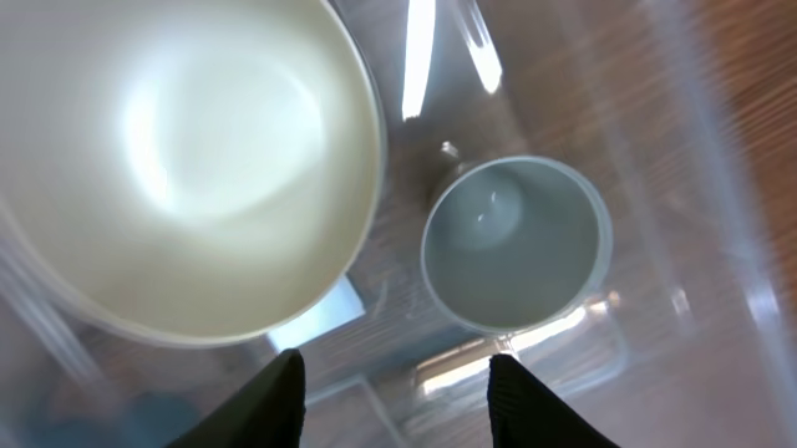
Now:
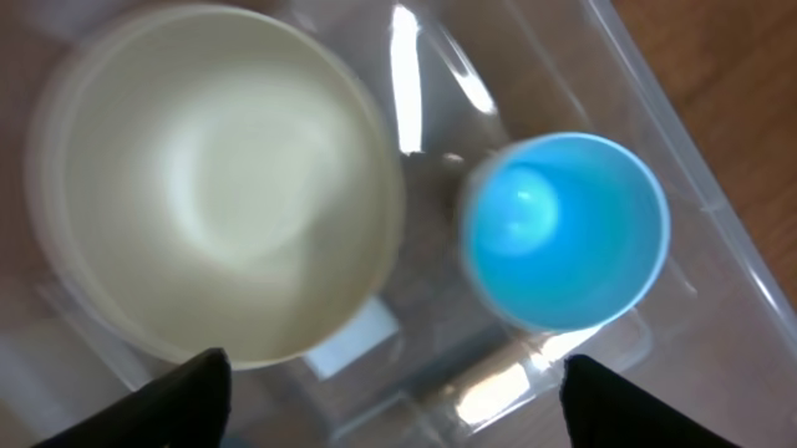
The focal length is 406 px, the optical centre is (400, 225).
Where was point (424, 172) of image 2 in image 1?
[413, 152]
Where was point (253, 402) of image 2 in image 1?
[202, 366]
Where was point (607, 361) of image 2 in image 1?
[578, 373]
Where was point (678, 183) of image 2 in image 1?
[693, 200]
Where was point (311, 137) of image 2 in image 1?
[287, 91]
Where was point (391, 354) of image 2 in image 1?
[353, 337]
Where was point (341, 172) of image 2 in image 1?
[317, 137]
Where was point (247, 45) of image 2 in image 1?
out of view
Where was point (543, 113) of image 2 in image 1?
[560, 100]
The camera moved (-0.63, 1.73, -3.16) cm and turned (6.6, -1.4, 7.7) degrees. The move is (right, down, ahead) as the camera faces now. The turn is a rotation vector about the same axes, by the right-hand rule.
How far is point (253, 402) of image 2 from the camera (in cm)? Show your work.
Match in image 1: (202, 366)
Lens distortion: small
With the camera's turn undone = (202, 366) rotated by (-6.6, 1.4, -7.7) degrees = (229, 445)
Shift in y = 445 − 402 = 43 px
Pixels from centre = 445 − 225 = 220 px
Depth = (focal length × move down − pixels from centre × move ahead) ÷ shift = (406 × 1.73 − 220 × (-3.16)) ÷ 43 = (702.38 − (-695.2)) ÷ 43 = 1397.58 ÷ 43 = 32.5 cm
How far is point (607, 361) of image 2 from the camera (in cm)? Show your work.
Match in image 1: (578, 373)
Lens distortion: small
With the camera's turn undone = (578, 373) rotated by (-6.6, 1.4, -7.7) degrees = (621, 403)
Shift in y = 403 − 361 = 42 px
Pixels from centre = 403 − 225 = 178 px
Depth = (focal length × move down − pixels from centre × move ahead) ÷ shift = (406 × 1.73 − 178 × (-3.16)) ÷ 42 = (702.38 − (-562.48)) ÷ 42 = 1264.86 ÷ 42 = 30.1 cm
